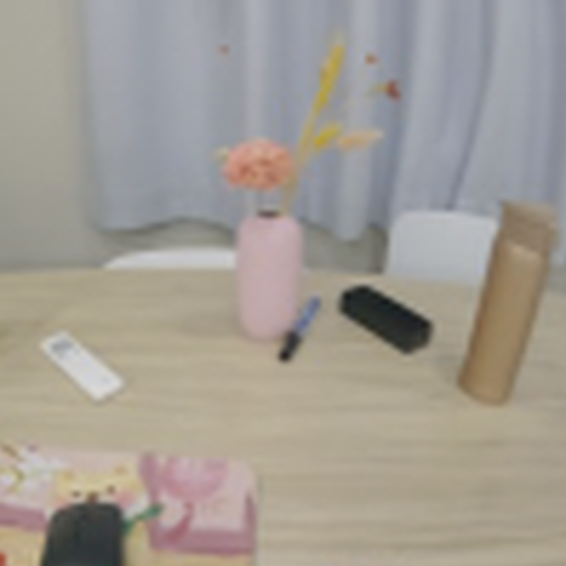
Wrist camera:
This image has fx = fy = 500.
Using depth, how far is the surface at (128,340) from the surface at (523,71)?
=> The distance is about 103.8 cm.
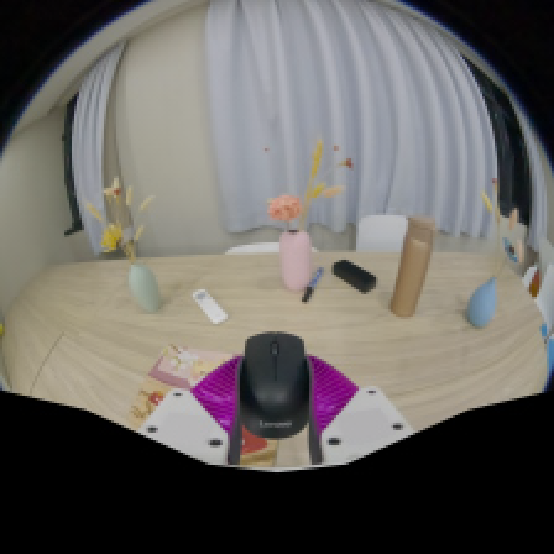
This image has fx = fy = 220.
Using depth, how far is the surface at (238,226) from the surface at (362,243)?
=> The distance is about 61.8 cm.
